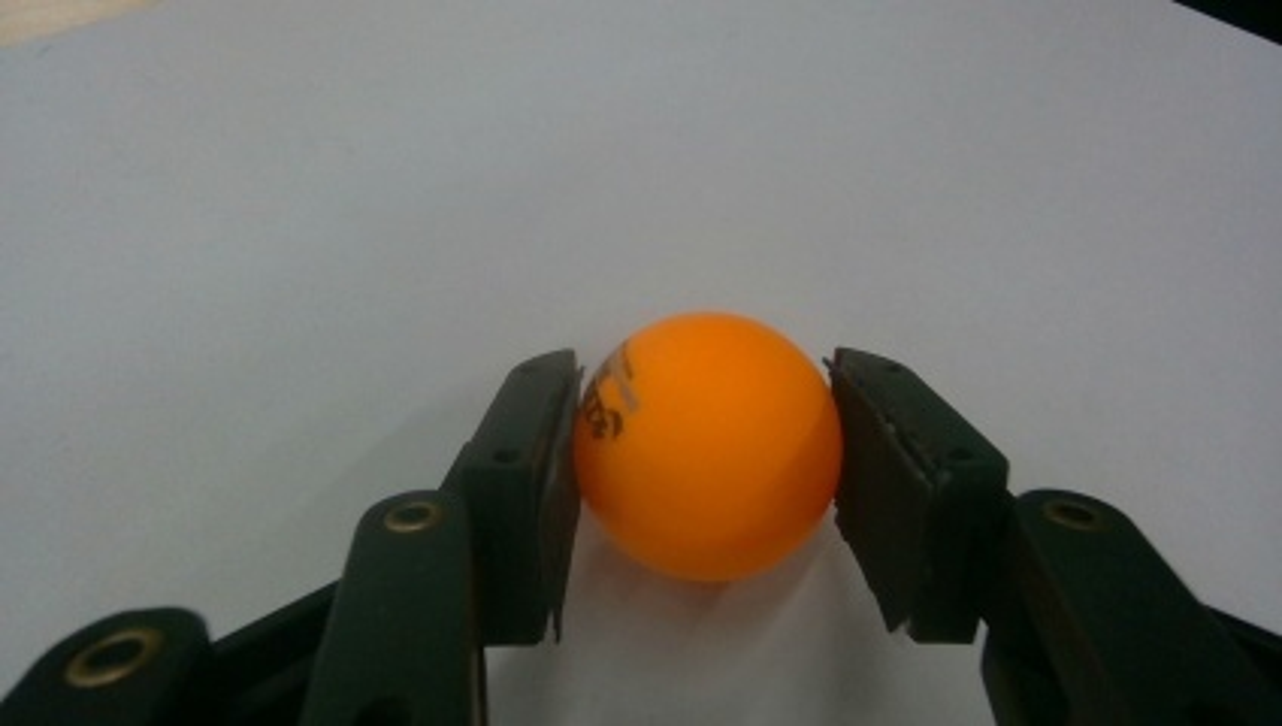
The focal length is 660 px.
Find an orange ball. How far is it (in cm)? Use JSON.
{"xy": [706, 421], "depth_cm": 7.2}
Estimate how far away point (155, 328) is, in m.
0.12
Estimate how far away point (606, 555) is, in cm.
11.1
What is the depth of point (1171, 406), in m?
0.14
